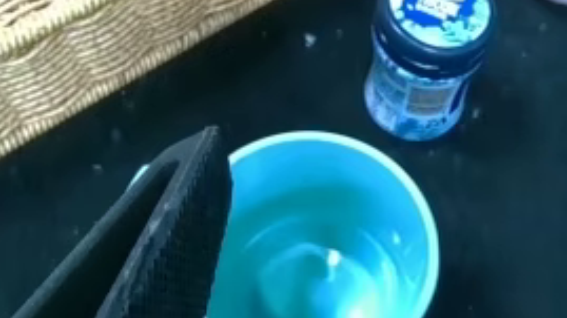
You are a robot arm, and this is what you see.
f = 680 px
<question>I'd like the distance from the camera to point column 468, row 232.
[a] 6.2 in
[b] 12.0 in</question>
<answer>b</answer>
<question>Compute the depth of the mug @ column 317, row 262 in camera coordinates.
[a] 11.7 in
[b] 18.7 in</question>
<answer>a</answer>
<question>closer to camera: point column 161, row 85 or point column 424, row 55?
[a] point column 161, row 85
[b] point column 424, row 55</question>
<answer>b</answer>
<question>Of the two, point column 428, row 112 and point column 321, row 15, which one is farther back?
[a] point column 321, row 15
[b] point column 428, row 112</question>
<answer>a</answer>
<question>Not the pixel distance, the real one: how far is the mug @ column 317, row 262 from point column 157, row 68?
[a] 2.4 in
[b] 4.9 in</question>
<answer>b</answer>
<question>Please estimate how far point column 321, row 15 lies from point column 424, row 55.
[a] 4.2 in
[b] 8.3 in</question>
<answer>a</answer>
